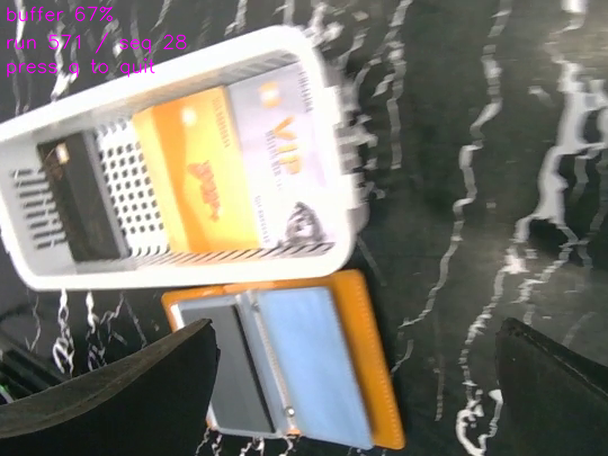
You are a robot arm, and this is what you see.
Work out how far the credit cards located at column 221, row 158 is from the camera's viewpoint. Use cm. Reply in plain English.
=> The camera is 26.1 cm from the credit cards located at column 221, row 158.
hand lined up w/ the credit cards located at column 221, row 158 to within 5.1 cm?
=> no
